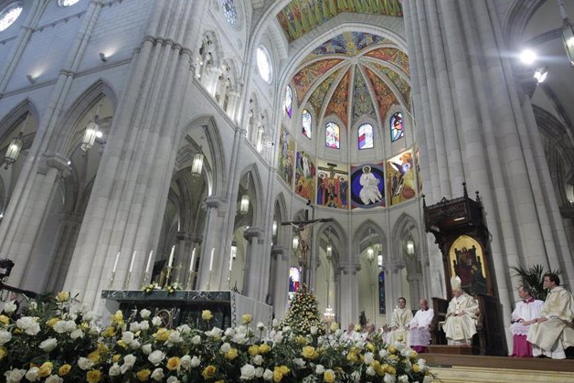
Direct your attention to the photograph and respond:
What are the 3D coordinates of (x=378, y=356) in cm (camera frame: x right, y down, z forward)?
(50, 91, 209)

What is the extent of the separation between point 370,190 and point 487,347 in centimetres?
1651

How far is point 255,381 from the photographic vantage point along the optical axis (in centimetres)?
167

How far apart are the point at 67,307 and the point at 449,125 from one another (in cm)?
802

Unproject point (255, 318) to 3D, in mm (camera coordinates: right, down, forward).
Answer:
(-494, 1995, 6003)

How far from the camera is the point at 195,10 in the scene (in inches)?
493

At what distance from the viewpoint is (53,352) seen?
167 cm

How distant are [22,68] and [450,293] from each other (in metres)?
16.0

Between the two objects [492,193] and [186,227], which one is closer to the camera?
[492,193]

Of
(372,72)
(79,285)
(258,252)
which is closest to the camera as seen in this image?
(79,285)

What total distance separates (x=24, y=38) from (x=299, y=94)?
45.1 ft

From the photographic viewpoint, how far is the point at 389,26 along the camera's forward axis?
61.2ft

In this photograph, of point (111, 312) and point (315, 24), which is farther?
point (315, 24)

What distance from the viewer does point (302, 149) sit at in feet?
73.5

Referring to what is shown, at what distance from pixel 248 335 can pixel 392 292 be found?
19.1 m

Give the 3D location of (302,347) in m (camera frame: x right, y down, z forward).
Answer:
(0.08, 0.79, 1.94)

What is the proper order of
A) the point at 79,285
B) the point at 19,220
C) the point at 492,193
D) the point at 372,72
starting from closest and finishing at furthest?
the point at 492,193 < the point at 79,285 < the point at 19,220 < the point at 372,72

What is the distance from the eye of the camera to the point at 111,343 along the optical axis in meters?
1.89

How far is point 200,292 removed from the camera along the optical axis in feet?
18.2

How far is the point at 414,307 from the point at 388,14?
15.5 m

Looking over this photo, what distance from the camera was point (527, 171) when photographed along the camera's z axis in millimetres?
7195

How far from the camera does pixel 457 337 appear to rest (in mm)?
6479

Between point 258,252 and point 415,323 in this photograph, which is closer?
point 415,323
